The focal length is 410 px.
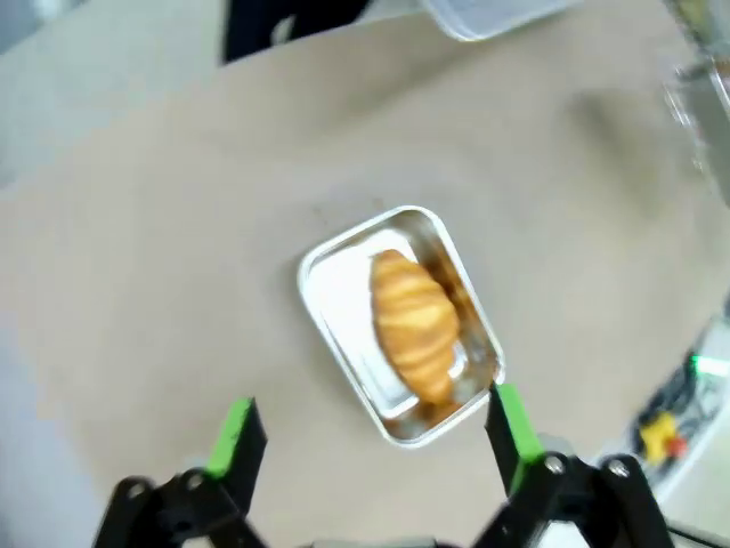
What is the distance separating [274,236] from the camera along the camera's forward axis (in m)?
0.360

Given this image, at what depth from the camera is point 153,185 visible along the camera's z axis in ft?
1.092

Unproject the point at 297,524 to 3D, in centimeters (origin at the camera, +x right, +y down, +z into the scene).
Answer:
(-6.6, 23.5, 34.9)

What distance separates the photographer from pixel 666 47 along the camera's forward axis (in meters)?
0.552

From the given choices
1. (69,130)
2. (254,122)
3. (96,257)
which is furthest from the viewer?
(69,130)

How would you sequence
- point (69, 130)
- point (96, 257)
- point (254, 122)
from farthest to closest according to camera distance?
point (69, 130)
point (254, 122)
point (96, 257)

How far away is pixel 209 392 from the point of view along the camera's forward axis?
0.338 m

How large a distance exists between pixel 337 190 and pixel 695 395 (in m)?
0.895

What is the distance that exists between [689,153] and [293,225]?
0.680 metres

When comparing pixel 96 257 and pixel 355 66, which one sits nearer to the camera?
pixel 96 257

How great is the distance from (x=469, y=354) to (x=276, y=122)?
0.947ft

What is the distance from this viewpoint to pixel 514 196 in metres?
0.430

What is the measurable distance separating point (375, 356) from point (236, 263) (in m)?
0.152

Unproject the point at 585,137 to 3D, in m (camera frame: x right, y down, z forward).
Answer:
(0.288, -0.187, 0.466)

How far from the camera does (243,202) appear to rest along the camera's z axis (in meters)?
0.354

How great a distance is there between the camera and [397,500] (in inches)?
14.86

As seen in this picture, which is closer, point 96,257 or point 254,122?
point 96,257

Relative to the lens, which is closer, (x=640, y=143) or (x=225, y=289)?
(x=225, y=289)

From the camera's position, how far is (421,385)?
14.35 inches

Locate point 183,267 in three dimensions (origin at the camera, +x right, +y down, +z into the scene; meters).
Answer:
(-0.159, -0.011, 0.338)

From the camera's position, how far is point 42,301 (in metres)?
0.299

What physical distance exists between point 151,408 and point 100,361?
0.062 meters

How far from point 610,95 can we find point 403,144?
0.359 meters
